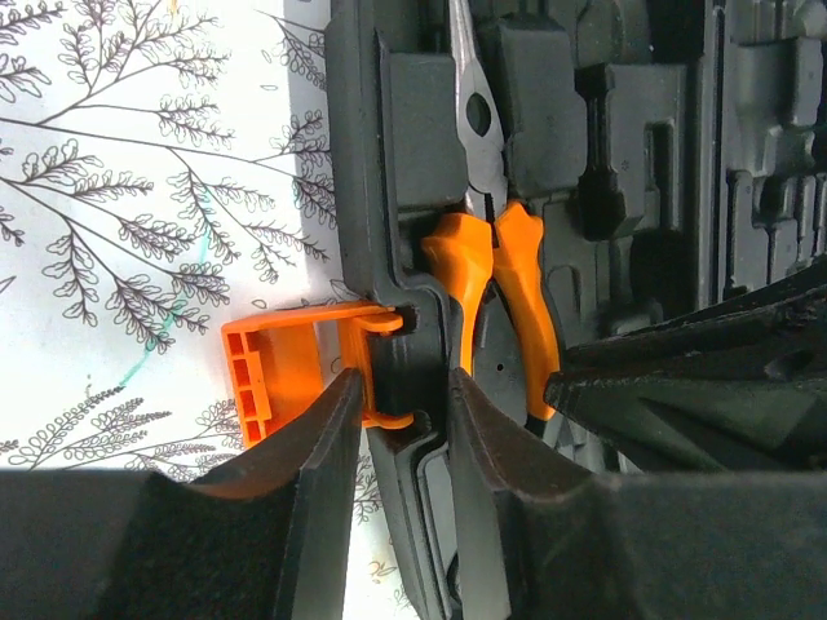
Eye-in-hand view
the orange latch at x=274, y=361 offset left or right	3.8 cm to the left.
